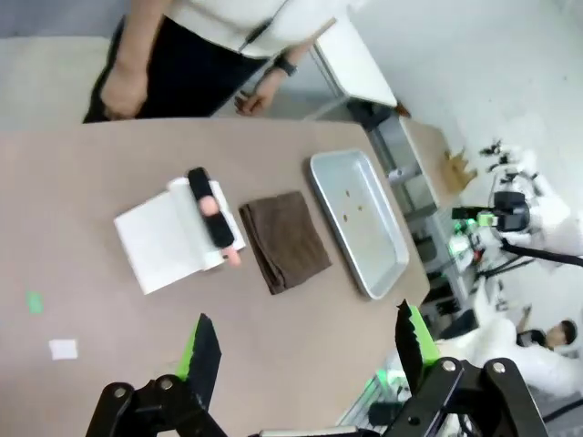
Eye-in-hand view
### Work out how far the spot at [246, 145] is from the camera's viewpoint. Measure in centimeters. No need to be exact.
The camera is 61 cm from the spot at [246, 145].

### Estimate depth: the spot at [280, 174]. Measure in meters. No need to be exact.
I'd estimate 0.66 m.

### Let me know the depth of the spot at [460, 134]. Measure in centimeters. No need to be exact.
The depth is 348 cm.

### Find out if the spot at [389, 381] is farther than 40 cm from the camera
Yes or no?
yes

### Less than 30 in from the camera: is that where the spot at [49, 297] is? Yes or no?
yes

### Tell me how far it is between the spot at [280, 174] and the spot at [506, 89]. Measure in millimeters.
About 3600 mm.

